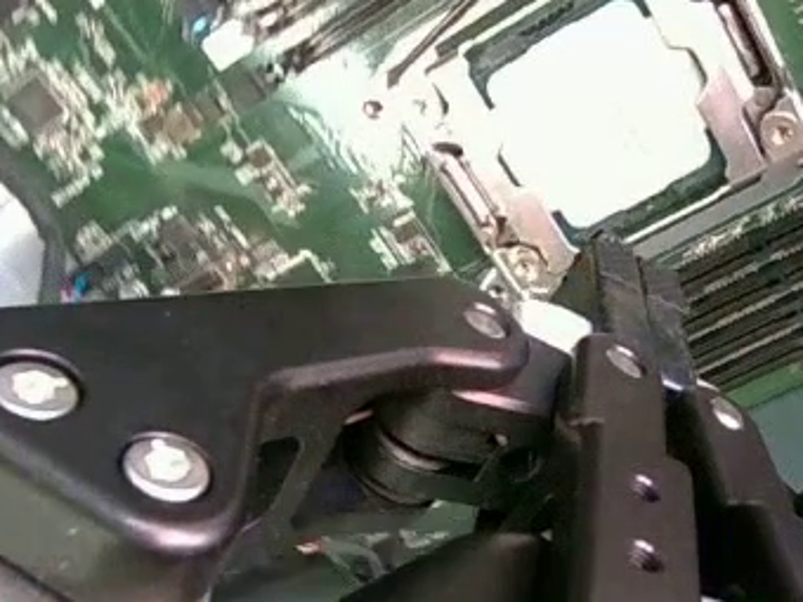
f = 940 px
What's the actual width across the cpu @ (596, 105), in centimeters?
Around 4.7 cm, I'd say.
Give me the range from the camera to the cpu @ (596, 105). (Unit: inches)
Approximately 8.4 in.
